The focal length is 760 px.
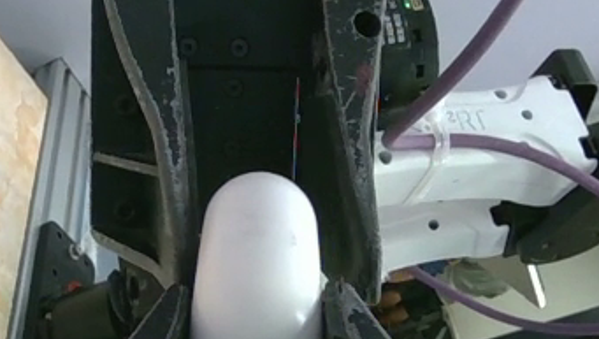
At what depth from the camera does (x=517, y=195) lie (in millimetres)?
448

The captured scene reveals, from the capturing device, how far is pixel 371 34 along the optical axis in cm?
21.1

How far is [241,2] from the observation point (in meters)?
0.221

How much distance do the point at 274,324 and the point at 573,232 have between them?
0.391 metres

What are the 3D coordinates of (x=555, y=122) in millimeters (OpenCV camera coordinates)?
(145, -26, 439)

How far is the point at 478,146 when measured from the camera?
41.4cm

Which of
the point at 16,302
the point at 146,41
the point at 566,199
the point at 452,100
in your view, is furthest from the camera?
the point at 16,302

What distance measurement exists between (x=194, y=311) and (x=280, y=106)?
10.7 centimetres

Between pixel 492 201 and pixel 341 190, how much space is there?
0.332 m

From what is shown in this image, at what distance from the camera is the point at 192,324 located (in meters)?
0.127

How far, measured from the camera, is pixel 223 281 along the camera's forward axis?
128mm

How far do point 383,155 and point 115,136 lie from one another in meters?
0.206

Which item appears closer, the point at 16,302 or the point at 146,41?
the point at 146,41

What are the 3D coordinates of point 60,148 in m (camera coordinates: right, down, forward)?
(-0.223, -0.019, 0.700)

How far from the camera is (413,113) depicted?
329 mm

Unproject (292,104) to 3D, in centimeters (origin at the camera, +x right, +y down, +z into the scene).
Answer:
(-0.2, -1.9, 22.5)

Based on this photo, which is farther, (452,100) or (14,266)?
(14,266)

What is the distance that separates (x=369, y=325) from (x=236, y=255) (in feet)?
0.087

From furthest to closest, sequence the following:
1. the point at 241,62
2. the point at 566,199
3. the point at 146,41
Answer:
the point at 566,199
the point at 241,62
the point at 146,41

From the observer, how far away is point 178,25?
0.218m

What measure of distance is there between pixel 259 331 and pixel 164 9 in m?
0.104

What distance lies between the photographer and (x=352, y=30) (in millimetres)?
204

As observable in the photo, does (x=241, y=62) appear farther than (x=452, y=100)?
No
